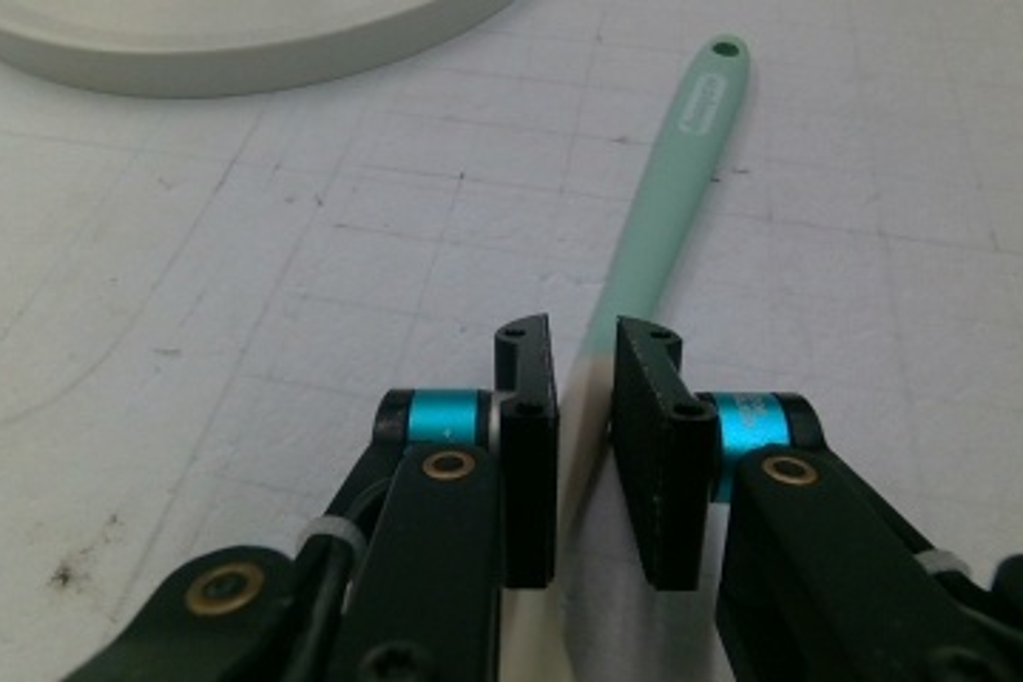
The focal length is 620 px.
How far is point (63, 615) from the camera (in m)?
0.098
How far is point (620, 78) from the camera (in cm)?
16.7
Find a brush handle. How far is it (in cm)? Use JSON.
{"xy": [691, 137], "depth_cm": 14.8}
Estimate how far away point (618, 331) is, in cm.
9.7
